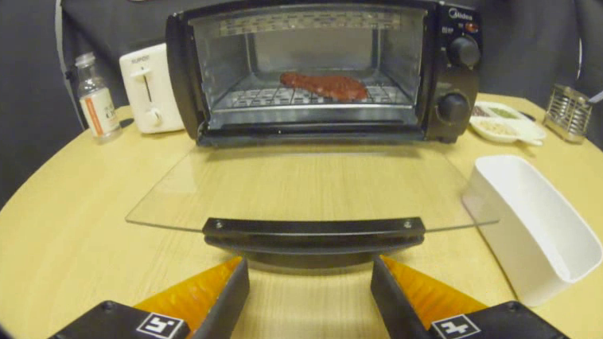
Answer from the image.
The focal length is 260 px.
At what distance from the camera does the white toaster at (149,87) appear? Report lengths in inches. Number only.
12.6

Where along the depth axis is the dark handle at (314,235), counting from the camera? Report lengths in inches. Number only.
5.7

How distant is the dark handle at (314,235) from the small white dish at (507,121)? Report lengths in inches. Number only.
16.1

what's the real distance point (406,39) to the black toaster oven at (324,68)
Report lengths in inches. Number only.
8.3

Camera-to-black toaster oven at (324,68) range? Report lengths in inches. Number only.
17.8

depth of the small white dish at (507,121)
Report lengths in inches. Number only.
12.7

